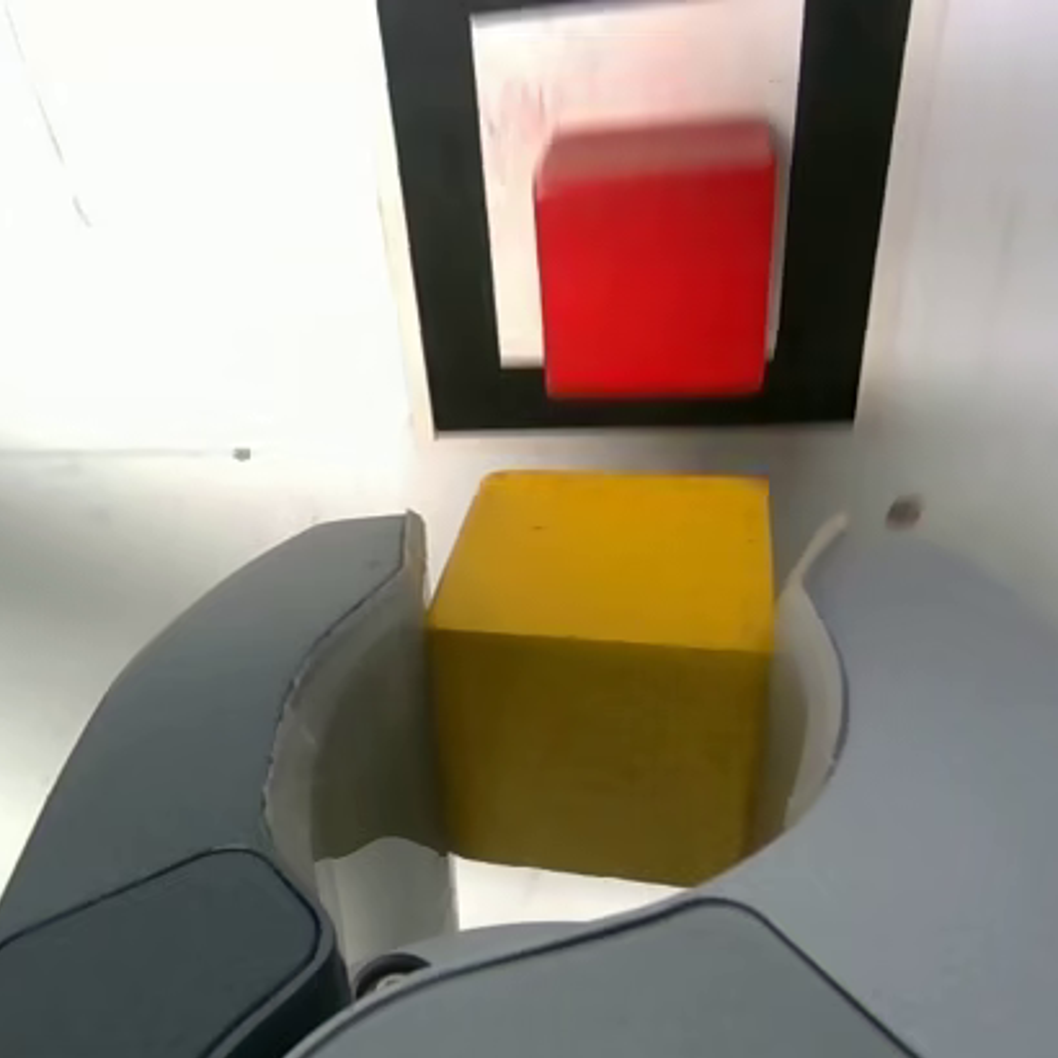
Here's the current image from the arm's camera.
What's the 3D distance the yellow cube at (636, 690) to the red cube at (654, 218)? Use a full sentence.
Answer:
The distance from the yellow cube at (636, 690) to the red cube at (654, 218) is 0.10 m.
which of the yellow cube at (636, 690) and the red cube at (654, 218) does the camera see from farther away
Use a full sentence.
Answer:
As for the yellow cube at (636, 690) and the red cube at (654, 218), the farther away is the red cube.
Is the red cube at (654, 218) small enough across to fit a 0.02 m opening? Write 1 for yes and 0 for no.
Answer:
0
